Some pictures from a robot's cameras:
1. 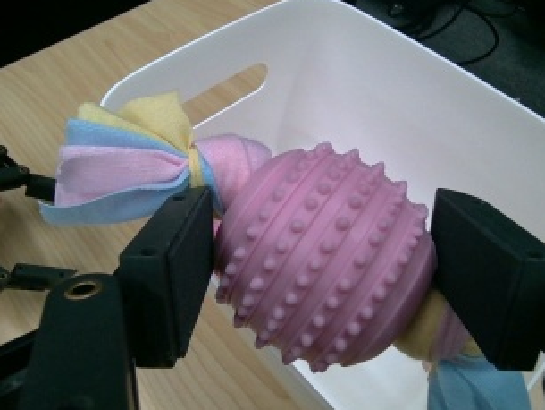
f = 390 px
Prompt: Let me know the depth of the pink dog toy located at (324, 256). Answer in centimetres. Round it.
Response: 8

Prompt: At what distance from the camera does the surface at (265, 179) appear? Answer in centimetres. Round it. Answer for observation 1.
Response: 10

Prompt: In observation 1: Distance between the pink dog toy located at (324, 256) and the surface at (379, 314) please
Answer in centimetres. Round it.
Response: 2

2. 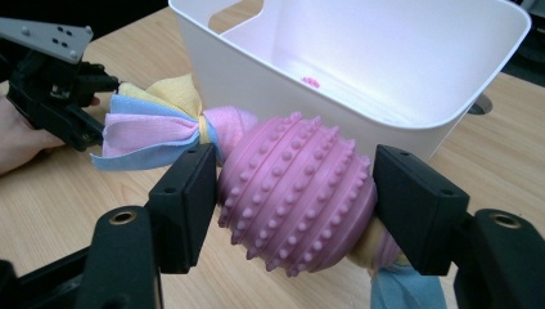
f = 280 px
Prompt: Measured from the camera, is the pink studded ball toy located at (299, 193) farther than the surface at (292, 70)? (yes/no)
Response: no

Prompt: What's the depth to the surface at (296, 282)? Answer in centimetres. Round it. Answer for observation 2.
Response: 24

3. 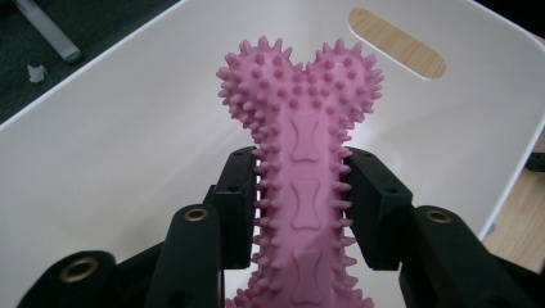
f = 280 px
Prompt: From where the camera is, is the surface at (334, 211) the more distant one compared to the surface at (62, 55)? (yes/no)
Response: no

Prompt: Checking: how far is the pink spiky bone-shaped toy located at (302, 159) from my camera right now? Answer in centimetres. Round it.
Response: 8

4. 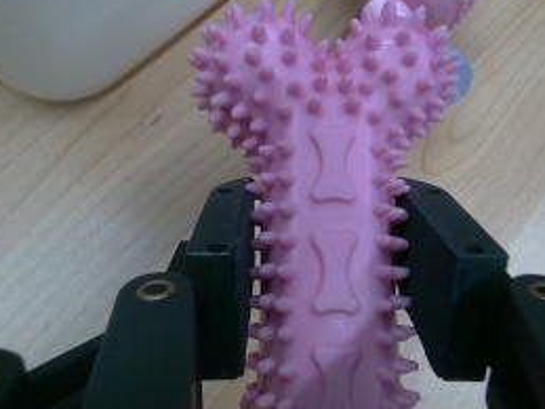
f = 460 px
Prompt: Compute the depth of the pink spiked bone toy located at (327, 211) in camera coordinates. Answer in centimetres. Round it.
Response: 8

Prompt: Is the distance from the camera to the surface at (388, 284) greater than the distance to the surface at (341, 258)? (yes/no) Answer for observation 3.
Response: yes

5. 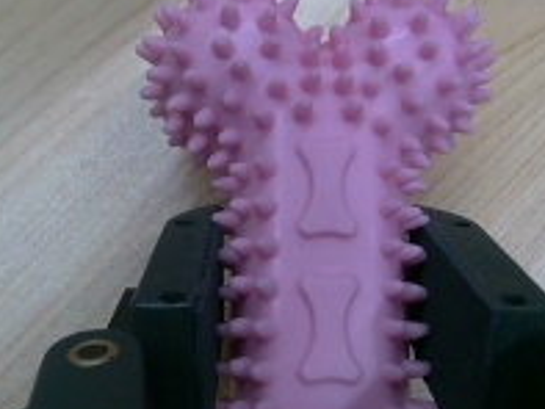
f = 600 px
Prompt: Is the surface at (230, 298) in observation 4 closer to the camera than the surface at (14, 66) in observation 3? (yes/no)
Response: yes

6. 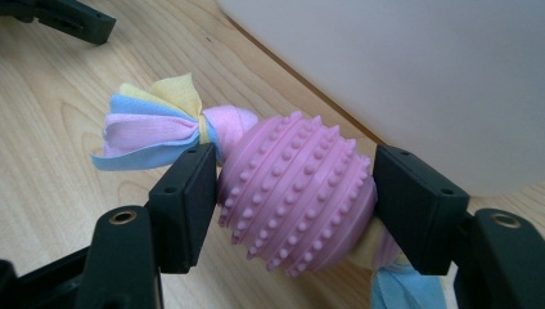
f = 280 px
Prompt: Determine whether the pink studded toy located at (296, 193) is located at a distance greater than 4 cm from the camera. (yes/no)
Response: yes

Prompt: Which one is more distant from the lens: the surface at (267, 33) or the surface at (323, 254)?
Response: surface at (267, 33)

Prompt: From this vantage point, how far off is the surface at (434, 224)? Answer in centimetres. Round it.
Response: 7

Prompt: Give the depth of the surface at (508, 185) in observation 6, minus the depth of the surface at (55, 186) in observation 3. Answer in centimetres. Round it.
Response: -3

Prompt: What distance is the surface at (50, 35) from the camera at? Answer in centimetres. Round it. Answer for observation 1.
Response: 62

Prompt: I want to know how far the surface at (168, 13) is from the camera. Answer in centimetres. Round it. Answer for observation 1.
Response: 50

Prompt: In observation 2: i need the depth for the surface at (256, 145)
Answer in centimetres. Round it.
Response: 9

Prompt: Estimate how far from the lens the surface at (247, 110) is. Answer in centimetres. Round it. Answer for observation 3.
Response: 9

